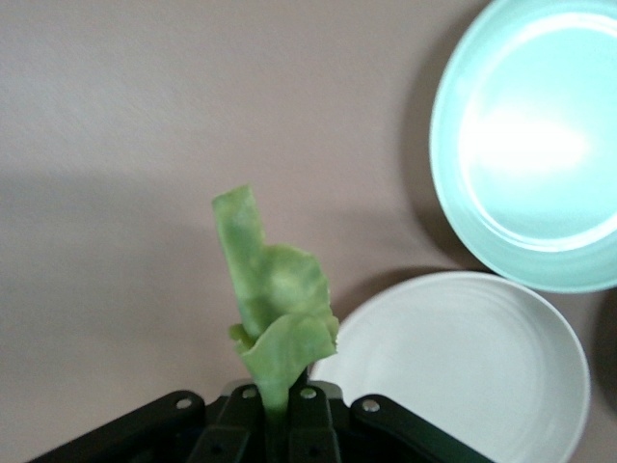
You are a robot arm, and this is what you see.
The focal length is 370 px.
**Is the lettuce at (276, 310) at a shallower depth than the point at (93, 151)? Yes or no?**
yes

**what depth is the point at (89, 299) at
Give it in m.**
0.254 meters

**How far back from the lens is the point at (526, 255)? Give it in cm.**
25.0 centimeters

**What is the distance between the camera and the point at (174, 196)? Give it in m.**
0.245 meters

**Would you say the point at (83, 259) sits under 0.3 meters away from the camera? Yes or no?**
yes

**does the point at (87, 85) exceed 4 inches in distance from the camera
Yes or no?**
yes

